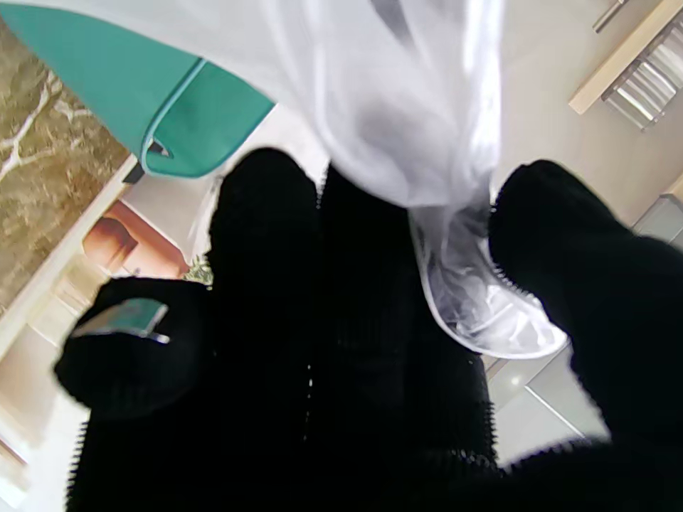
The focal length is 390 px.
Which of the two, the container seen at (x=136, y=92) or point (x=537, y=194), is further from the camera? the container seen at (x=136, y=92)
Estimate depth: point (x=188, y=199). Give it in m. ~0.62 m
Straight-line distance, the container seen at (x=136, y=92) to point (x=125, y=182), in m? ~0.40 m
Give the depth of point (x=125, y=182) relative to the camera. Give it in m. ~0.58 m
